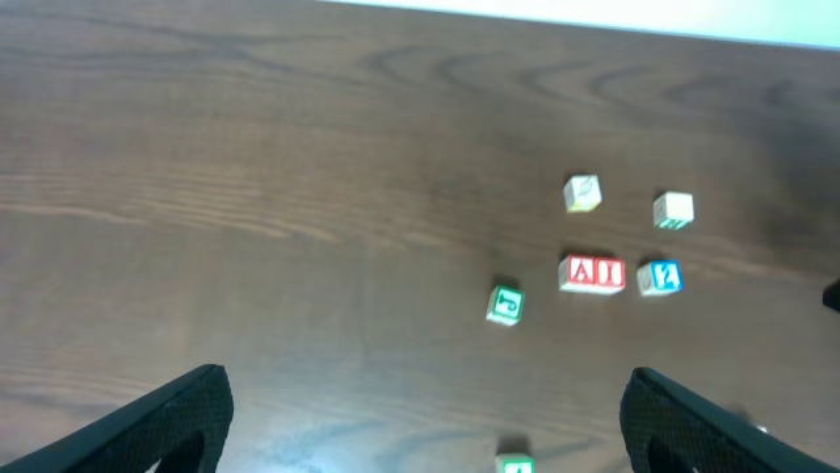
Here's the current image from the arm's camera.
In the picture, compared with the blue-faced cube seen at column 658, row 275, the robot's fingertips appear lower.
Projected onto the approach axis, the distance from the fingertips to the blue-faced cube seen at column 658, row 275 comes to 31.2 cm.
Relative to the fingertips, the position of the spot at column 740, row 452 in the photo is lower.
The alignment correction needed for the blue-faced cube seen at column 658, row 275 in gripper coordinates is 24.7 cm right and 16.0 cm down.
